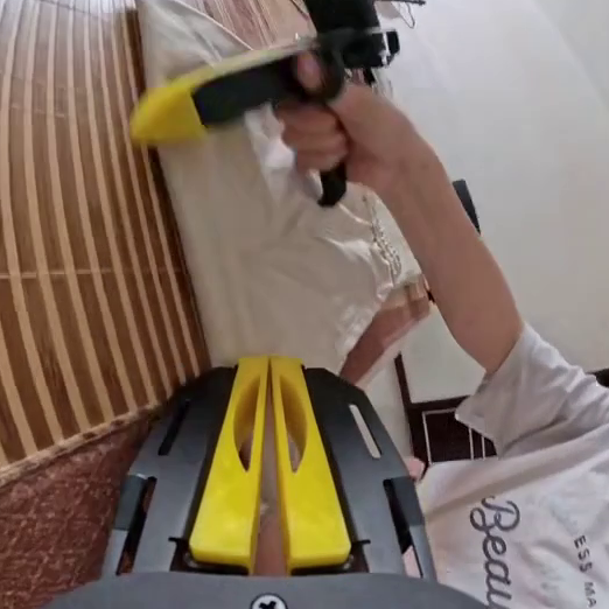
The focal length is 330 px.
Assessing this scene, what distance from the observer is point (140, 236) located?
21.2 cm

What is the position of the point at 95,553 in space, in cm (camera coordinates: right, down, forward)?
(-10.5, 12.4, 11.0)

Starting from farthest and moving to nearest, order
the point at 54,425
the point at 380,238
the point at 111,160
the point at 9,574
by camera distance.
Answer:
1. the point at 380,238
2. the point at 111,160
3. the point at 54,425
4. the point at 9,574

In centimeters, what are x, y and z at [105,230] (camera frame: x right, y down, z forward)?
(-12.5, -5.2, 18.4)

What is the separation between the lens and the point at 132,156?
22.1 centimetres

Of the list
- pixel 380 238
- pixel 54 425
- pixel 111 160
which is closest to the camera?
pixel 54 425

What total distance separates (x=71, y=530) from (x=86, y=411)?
6.4 cm

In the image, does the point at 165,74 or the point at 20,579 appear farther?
the point at 165,74

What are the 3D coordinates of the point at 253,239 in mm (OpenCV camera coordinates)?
(-47, -62, 306)

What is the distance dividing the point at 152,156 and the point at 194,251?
0.301 feet

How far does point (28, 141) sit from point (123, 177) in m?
0.075

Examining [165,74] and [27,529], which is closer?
[27,529]

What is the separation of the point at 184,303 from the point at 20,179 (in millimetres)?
144

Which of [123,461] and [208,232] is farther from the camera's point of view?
[208,232]

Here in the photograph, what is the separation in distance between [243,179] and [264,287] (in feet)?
0.363

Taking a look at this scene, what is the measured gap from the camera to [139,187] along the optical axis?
22.2cm

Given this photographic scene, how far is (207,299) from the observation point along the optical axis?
0.247 metres

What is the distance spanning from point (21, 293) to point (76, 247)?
1.83 inches

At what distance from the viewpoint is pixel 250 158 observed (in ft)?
1.059

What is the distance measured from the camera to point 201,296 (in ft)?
0.807

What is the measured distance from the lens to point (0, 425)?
0.096 metres

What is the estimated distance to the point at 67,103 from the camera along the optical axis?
171 millimetres

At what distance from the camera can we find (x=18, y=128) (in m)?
0.135
